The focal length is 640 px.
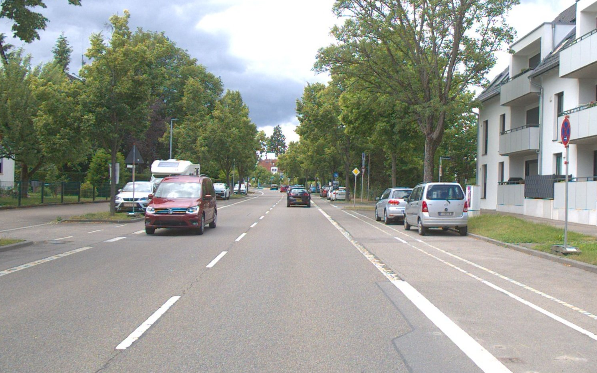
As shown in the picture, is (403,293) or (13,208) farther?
(13,208)

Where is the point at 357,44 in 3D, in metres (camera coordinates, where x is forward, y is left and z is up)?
(30.65, -2.82, 6.48)

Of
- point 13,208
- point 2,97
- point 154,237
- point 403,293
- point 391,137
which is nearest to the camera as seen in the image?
point 403,293

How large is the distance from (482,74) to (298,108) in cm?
2618

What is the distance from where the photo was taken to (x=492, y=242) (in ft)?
59.2

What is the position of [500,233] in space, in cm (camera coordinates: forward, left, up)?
(1912, -610, -136)

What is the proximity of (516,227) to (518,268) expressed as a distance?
8.13 m

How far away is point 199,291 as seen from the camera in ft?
31.4

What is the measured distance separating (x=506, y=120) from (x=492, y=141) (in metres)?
2.85

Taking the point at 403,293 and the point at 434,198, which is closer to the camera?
the point at 403,293

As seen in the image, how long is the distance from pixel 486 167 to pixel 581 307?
36.2 metres

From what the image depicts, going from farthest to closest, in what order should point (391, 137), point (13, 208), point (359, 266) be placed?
point (391, 137), point (13, 208), point (359, 266)

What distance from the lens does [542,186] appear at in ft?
98.9

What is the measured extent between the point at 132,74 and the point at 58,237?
41.8 feet

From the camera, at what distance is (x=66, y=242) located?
1742 centimetres

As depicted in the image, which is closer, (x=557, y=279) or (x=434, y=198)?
(x=557, y=279)

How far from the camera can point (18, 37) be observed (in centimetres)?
1526

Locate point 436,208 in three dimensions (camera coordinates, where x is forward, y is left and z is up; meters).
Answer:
(20.58, -4.46, -0.67)

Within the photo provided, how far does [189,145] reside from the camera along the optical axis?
51291mm

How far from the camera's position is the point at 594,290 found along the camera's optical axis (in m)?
9.62

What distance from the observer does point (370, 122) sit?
4166cm

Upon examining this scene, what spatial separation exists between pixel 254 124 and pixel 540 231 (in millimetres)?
55765

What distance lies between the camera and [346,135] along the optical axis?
56023 millimetres
